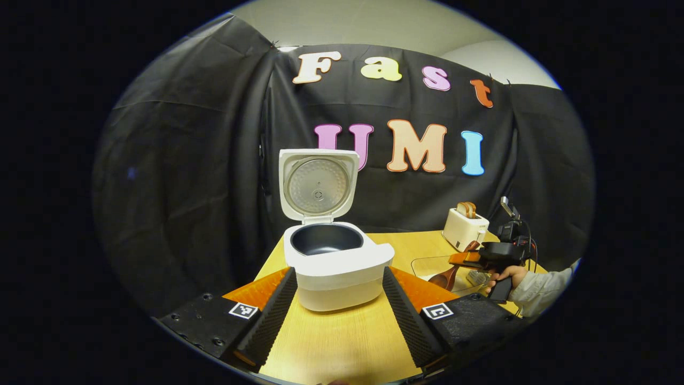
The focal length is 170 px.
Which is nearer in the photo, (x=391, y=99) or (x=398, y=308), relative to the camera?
(x=398, y=308)

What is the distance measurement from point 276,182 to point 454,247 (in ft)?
2.987

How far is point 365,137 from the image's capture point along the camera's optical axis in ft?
2.577

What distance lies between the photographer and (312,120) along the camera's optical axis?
80.5 centimetres

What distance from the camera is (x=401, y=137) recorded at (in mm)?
751

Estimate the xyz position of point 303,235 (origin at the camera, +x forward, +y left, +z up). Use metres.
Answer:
(0.487, 0.113, -0.130)

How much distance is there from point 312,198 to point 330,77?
0.774 m

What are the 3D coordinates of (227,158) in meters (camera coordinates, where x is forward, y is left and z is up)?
(0.535, 0.434, 0.167)

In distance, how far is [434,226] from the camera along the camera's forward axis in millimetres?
850

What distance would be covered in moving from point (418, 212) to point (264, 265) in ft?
2.538

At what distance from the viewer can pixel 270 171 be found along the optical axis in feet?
2.654

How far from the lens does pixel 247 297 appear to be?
0.266 ft

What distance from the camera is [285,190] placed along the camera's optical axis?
0.466 metres

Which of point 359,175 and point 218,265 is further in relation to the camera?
point 359,175

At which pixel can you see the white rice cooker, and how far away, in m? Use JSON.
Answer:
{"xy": [333, 267], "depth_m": 0.275}

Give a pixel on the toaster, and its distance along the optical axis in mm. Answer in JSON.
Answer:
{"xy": [464, 227], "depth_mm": 524}

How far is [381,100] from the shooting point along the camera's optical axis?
720 mm

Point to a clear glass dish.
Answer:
(427, 264)

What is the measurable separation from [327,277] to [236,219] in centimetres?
58.5
